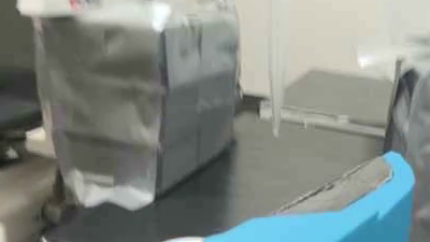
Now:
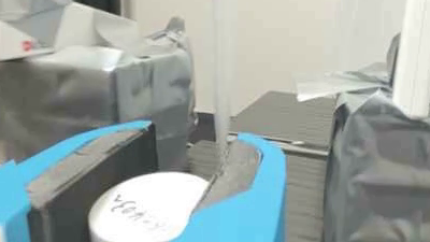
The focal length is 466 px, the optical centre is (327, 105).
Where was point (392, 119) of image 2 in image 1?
out of view
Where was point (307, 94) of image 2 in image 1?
[371, 56]
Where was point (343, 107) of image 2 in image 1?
[410, 72]
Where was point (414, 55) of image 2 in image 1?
out of view
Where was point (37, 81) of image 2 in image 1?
[83, 38]
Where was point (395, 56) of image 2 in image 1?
out of view
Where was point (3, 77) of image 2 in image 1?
[49, 35]
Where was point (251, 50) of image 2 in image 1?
[290, 27]
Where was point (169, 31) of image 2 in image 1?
out of view
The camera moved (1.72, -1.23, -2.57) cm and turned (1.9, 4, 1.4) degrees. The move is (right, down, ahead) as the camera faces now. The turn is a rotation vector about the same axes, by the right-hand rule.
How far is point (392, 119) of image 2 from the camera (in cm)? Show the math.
Match in image 1: out of view, so can't triangulate
Depth ≈ 25.5 cm
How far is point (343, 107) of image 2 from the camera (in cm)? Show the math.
Match in image 1: (410, 72)
Lens distortion: small
Corrected for the turn = (410, 72) rotated by (-1.9, -4, -1.4) degrees = (376, 86)
Shift in x = 376 − 343 = 33 px
Pixels from centre = 376 − 327 = 49 px
Depth = (focal length × move right − pixels from centre × move ahead) ÷ shift = (466 × 1.72 − 49 × (-2.57)) ÷ 33 = (801.52 − (-125.93)) ÷ 33 = 927.45 ÷ 33 = 28.1 cm
